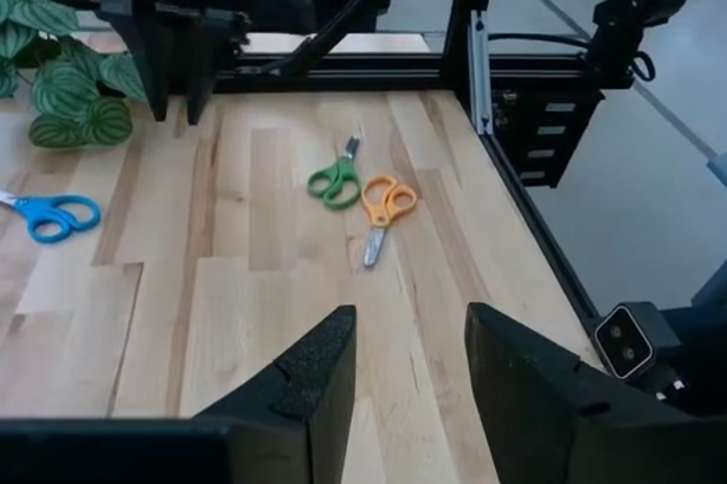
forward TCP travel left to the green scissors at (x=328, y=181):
37 cm.
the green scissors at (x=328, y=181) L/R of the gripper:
Left.
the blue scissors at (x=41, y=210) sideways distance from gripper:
31 cm left.
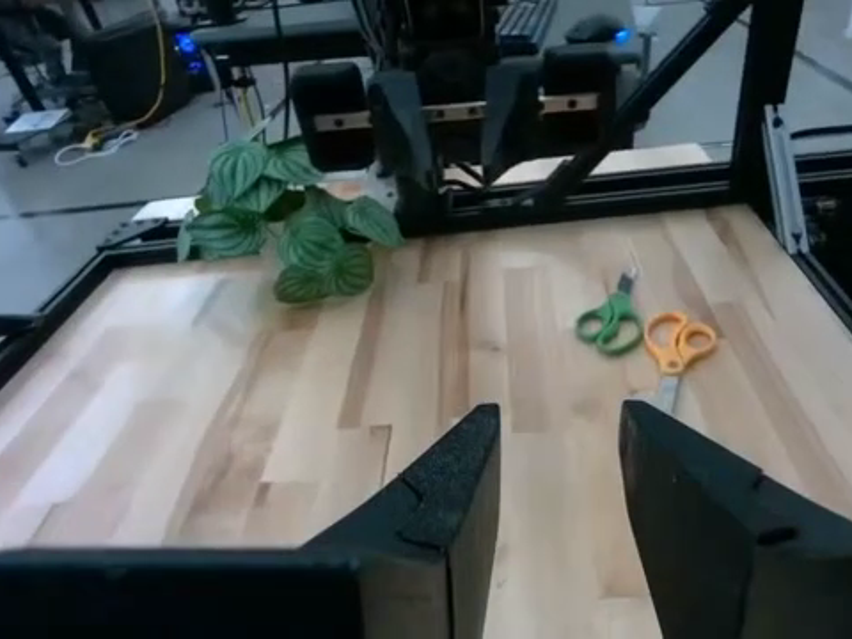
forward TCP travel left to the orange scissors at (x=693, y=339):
33 cm.
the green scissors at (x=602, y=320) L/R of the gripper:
Right.
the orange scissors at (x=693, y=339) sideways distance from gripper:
14 cm right.
